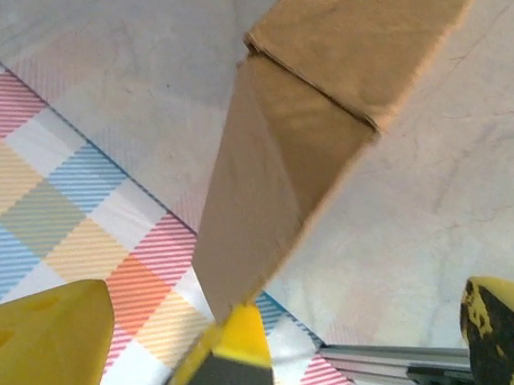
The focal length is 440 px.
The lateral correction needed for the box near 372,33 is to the right.
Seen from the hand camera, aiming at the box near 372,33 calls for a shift up.
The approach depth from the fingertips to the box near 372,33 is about 1.9 in.
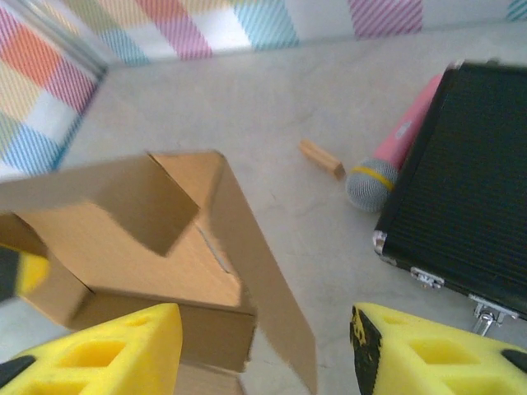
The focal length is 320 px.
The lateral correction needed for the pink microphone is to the right.
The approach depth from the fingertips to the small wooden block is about 11.4 in.
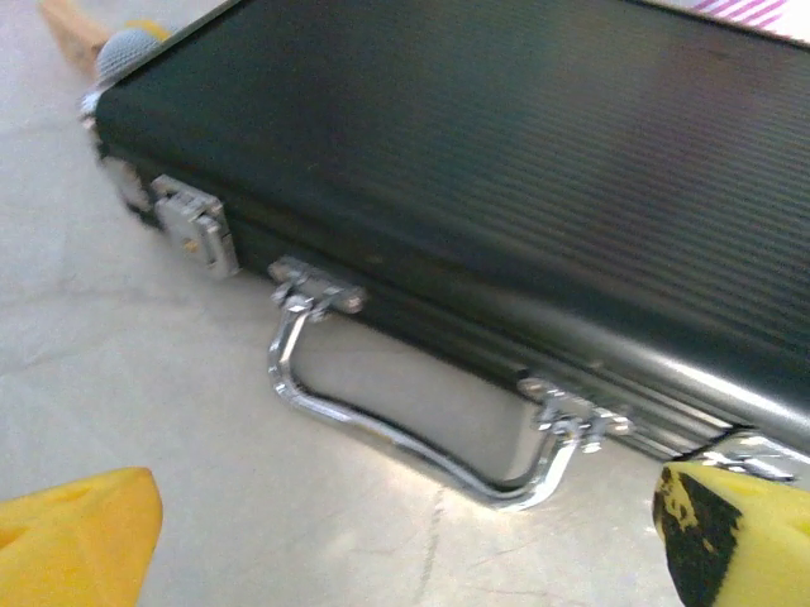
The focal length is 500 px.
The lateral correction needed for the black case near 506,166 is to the right.
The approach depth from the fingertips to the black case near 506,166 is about 3.7 in.
